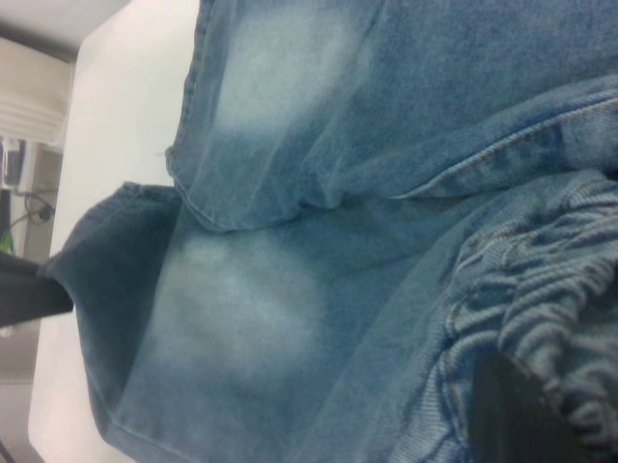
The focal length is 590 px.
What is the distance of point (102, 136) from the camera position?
765 mm

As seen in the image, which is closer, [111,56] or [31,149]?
[111,56]

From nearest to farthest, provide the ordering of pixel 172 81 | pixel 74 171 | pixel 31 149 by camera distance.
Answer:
1. pixel 172 81
2. pixel 74 171
3. pixel 31 149

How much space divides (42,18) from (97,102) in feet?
0.805

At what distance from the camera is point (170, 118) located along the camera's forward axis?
0.597 m

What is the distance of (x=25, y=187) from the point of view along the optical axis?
169.9 centimetres

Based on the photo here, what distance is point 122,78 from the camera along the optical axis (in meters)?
0.739

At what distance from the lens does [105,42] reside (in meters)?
0.818

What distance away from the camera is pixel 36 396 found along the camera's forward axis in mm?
857

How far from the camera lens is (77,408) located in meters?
0.703

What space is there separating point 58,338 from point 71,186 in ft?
0.699

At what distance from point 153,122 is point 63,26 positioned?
44.6 cm

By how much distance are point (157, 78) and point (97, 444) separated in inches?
15.82

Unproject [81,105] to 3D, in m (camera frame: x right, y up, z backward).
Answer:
(-0.326, 0.192, -0.866)

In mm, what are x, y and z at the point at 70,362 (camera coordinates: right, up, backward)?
(-295, -158, -746)

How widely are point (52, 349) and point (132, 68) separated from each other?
398 millimetres

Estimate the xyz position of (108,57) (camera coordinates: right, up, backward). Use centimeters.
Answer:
(-26.3, 24.1, -79.5)

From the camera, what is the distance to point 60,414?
2.477 feet

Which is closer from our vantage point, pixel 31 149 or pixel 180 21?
pixel 180 21

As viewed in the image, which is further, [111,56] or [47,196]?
[47,196]

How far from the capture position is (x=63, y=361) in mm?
770

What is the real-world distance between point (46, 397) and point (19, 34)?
603 mm

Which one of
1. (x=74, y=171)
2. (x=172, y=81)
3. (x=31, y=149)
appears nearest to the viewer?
(x=172, y=81)
